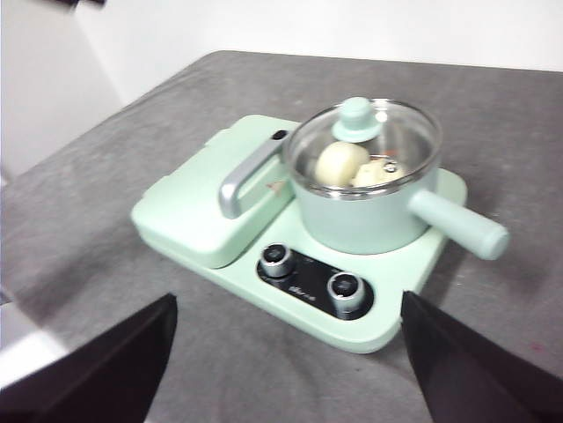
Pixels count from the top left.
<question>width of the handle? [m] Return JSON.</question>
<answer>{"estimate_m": 0.029}</answer>
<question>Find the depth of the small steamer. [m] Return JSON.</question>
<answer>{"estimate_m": 0.370}</answer>
